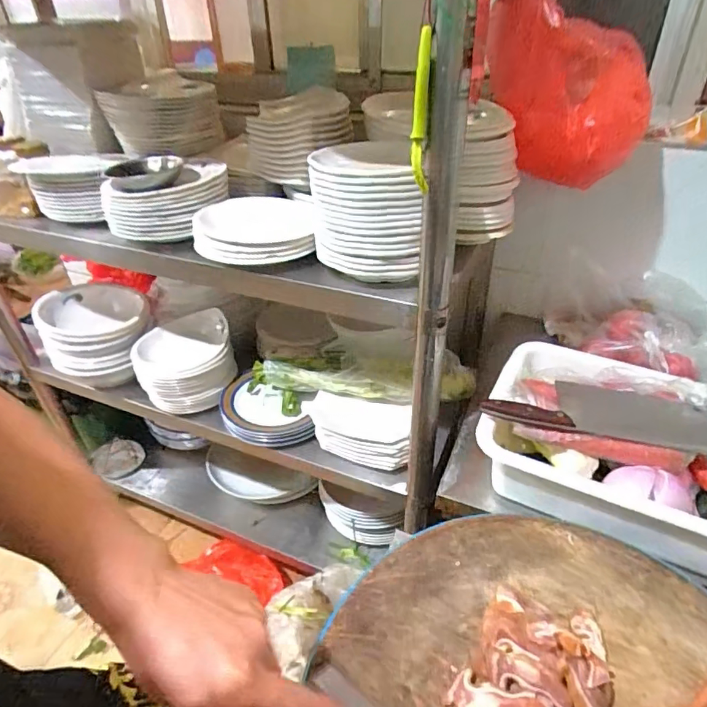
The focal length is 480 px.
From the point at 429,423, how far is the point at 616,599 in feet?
1.336

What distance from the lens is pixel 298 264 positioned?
0.750 m

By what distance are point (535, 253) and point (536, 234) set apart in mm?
41

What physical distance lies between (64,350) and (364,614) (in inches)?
37.68

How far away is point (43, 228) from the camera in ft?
3.055

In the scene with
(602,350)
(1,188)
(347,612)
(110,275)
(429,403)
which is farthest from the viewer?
(110,275)

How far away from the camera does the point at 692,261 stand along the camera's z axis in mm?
930

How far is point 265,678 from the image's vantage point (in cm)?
31.2

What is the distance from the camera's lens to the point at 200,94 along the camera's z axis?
95.0 centimetres

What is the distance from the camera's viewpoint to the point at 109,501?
0.346 m

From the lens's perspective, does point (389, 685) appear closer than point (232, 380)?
Yes

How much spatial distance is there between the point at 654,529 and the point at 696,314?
18.15 inches

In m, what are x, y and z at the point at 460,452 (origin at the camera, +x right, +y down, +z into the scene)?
(0.174, 0.160, 0.786)

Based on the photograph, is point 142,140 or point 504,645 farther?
point 142,140

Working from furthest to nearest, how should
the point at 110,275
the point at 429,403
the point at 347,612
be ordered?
the point at 110,275 > the point at 429,403 > the point at 347,612

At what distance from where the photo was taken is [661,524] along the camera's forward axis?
0.578 m

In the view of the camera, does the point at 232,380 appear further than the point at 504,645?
Yes

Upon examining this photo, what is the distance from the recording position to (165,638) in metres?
0.309

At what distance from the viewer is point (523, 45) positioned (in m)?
0.702

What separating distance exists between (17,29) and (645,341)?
1.349m

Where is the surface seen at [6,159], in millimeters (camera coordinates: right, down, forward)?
(-726, -406, 1009)

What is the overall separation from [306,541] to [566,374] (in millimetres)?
854

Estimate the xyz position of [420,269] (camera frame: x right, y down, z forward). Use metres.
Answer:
(0.096, -0.121, 0.692)
